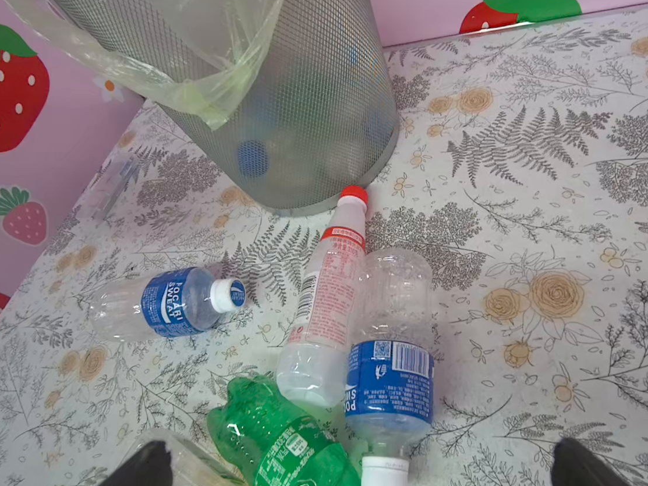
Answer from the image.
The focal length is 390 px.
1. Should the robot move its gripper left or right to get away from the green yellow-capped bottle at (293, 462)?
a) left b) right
b
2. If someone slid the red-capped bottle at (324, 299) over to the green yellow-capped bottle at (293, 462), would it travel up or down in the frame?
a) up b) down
b
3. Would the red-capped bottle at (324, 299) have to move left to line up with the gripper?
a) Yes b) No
b
